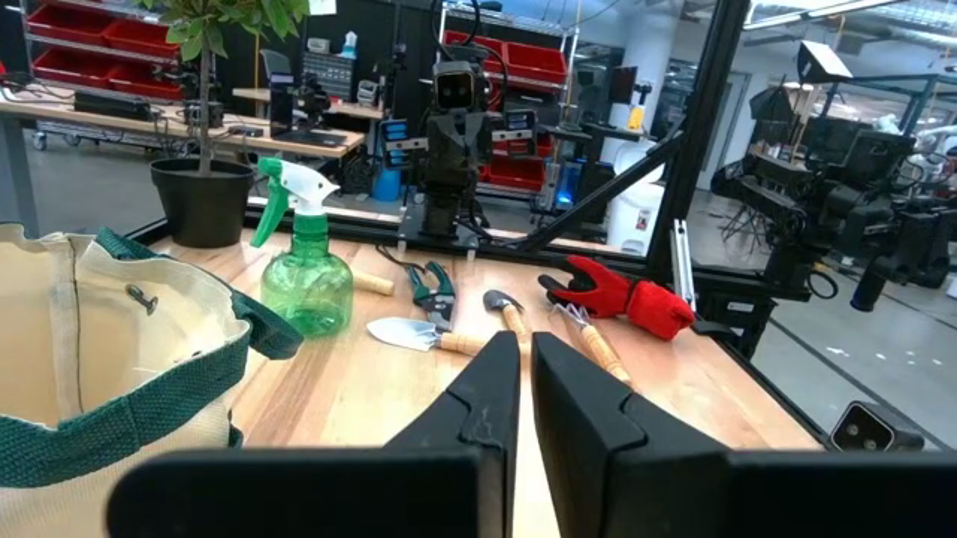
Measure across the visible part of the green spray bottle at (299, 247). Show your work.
Actual size ≈ 16.7 cm
Endpoints: (285, 162), (314, 335)
Size in the image = sqrt((314 - 285)^2 + (335 - 162)^2) = 175 px
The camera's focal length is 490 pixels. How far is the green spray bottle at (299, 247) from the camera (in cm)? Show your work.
Depth = focal length * actual size / size in the image = 490 * 16.7 / 175 = 46.8 cm
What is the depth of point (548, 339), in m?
0.10
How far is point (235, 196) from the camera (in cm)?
62.9
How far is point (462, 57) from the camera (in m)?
0.61
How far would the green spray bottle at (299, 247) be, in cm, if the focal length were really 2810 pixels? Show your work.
Depth = focal length * actual size / size in the image = 2810 * 16.7 / 175 = 268.2 cm
